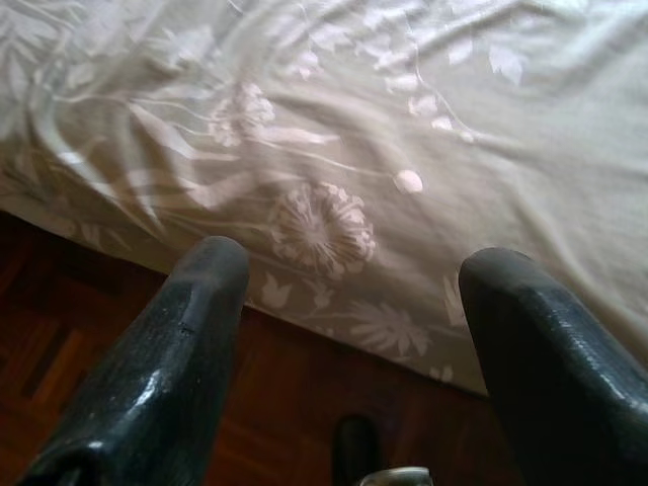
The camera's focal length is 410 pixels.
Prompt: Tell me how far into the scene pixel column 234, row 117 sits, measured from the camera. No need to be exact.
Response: 34 centimetres.

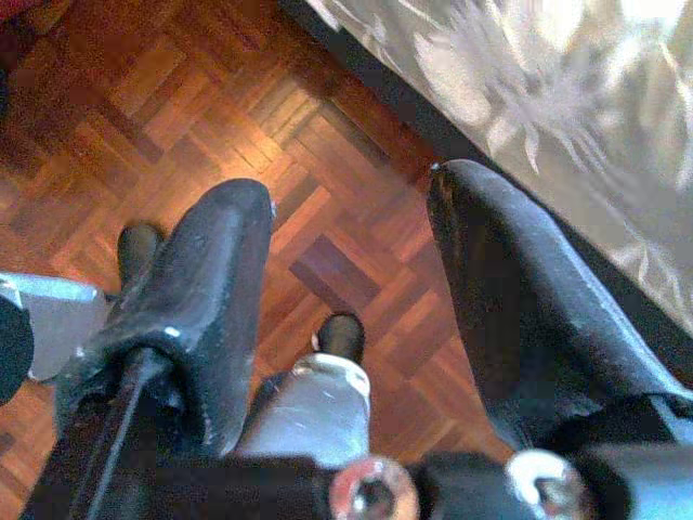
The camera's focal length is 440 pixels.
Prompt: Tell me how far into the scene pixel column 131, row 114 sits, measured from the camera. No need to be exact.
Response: 65 centimetres.

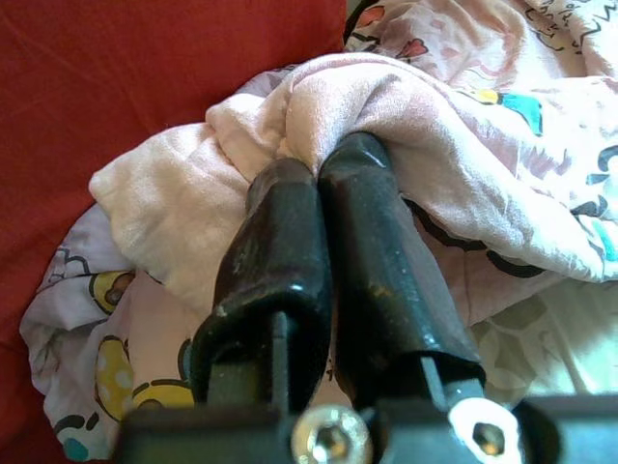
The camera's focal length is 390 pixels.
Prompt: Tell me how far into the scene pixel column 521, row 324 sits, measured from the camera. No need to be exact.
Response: 31 centimetres.

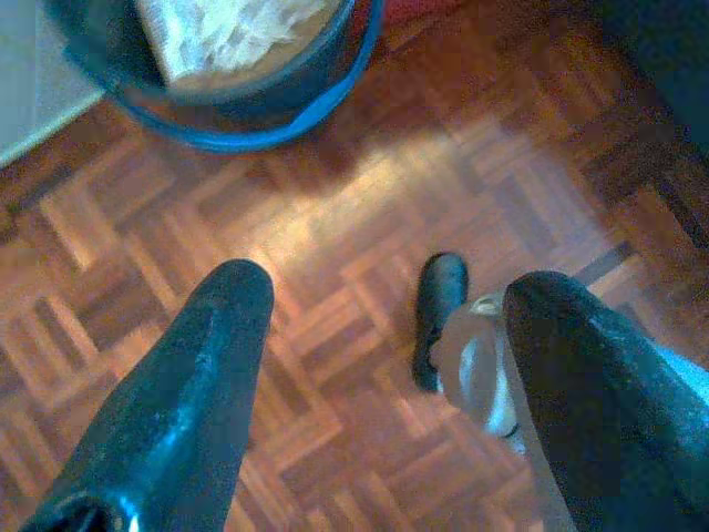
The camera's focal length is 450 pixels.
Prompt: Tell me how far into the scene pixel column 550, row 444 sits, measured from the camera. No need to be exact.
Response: 8 centimetres.

